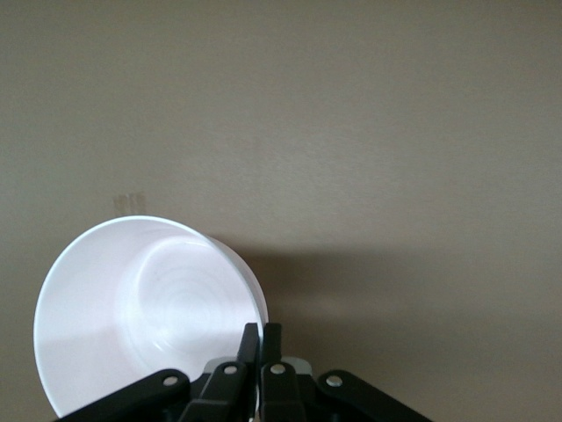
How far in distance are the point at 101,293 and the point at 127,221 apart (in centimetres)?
5.0

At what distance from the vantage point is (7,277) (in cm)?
23.7

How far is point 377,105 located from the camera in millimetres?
238

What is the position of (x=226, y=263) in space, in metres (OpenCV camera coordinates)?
(-0.033, 0.028, 0.195)

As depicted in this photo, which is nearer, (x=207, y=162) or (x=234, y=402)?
(x=234, y=402)

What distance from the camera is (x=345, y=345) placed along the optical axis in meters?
0.233

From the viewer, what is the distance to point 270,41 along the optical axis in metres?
0.241

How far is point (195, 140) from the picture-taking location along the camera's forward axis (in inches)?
9.43

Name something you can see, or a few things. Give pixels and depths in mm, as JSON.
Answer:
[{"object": "pink bowl", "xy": [145, 308], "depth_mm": 199}]

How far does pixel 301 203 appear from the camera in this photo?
0.237 m

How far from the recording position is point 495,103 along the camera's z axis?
0.775ft

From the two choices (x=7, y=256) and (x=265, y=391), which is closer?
(x=265, y=391)

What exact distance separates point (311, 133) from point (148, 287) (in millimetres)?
146

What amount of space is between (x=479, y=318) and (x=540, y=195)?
9.5 cm

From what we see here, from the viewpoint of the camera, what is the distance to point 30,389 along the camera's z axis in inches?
9.23

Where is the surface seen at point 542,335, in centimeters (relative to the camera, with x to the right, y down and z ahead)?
(17.6, 8.2, 23.0)

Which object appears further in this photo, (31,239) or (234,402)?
(31,239)

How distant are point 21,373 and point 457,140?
0.344 meters
